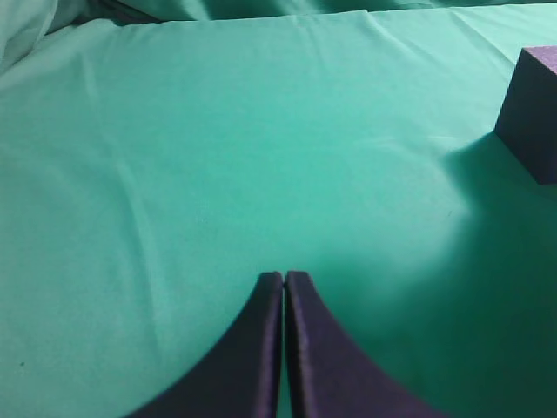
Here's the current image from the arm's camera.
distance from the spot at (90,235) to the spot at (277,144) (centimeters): 15.1
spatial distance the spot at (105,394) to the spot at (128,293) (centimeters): 5.5
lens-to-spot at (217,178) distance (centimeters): 30.7
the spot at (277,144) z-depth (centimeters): 33.8
